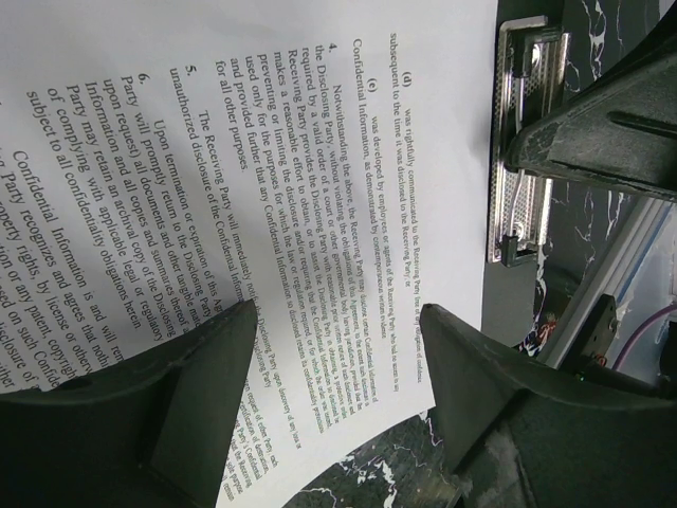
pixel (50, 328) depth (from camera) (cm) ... 11.5
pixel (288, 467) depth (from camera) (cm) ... 18.6
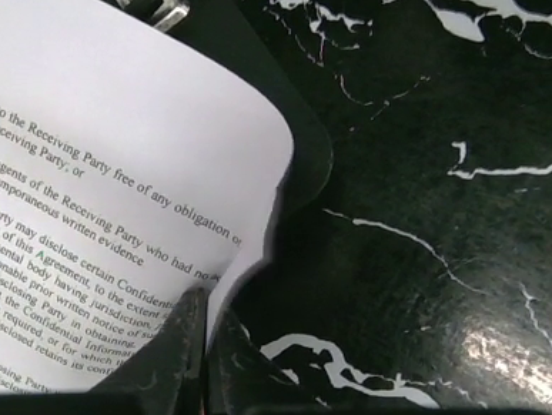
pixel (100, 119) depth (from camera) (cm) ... 16.5
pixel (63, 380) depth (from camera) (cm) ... 16.8
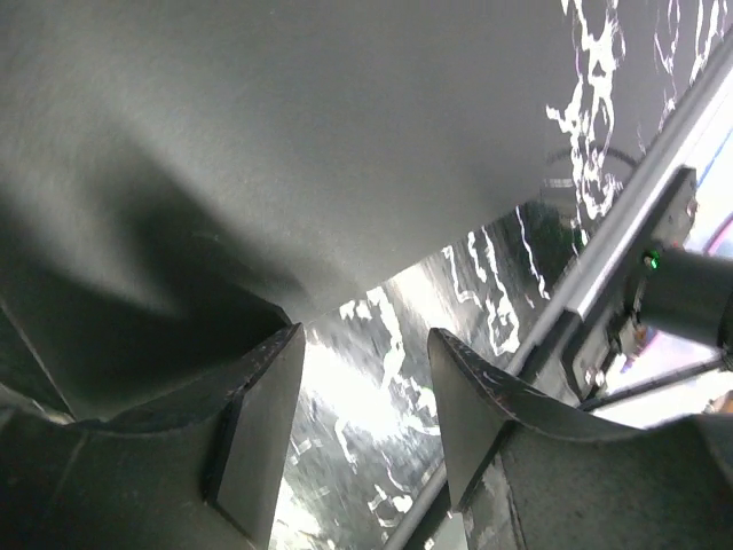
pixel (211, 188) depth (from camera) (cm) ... 12.0
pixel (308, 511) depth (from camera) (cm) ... 18.1
